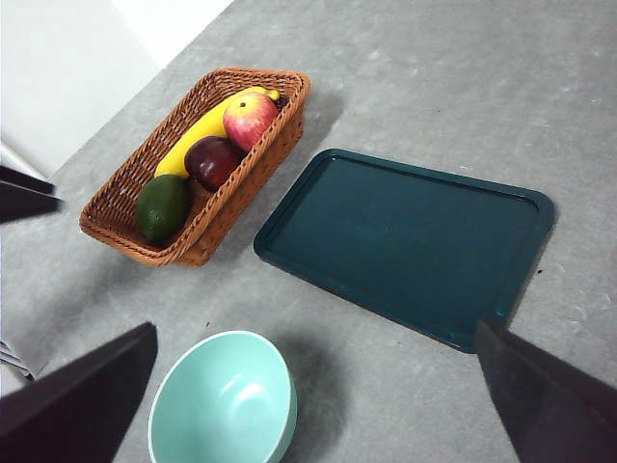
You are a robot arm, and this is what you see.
to reach the avocado near (162, 205) do the jaws go right? Return a boolean.
False
How far does the TCP still need to travel forward to reach the level of the avocado near (162, 205) (cm)? Number only.
37.9
